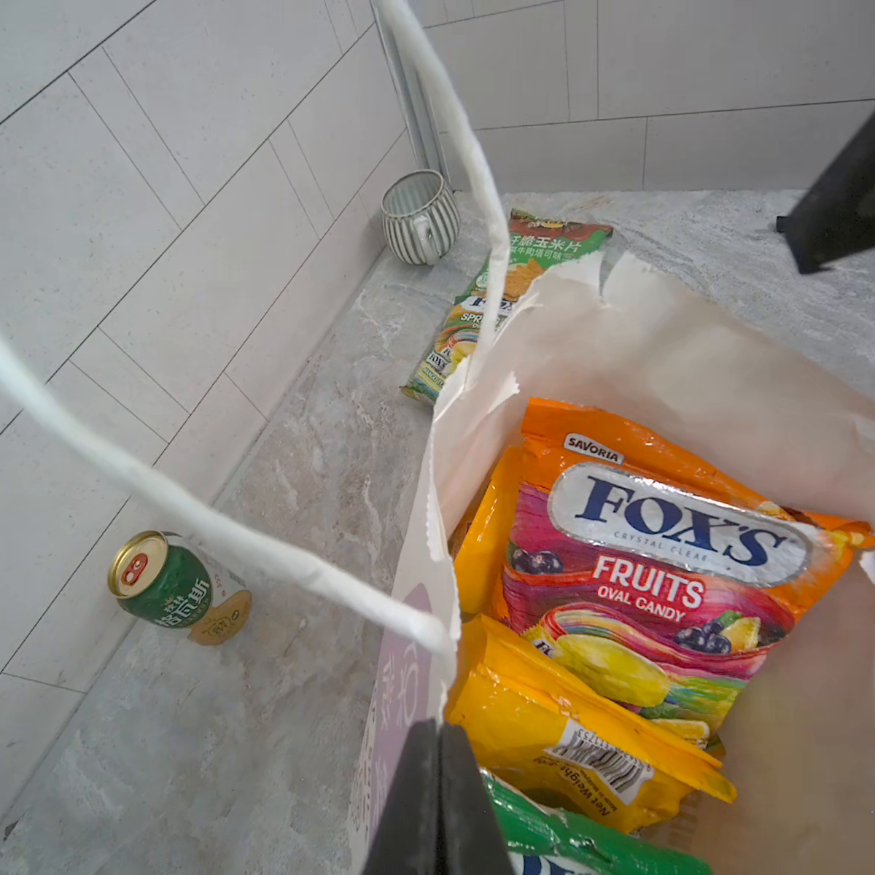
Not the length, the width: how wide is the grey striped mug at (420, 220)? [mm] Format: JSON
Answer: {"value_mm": 97}
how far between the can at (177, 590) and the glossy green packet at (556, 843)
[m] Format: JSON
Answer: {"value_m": 0.319}
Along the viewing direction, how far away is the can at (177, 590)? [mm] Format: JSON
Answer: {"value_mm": 392}
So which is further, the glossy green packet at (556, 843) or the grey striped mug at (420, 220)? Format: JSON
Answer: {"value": "grey striped mug"}
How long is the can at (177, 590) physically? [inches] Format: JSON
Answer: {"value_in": 4.7}
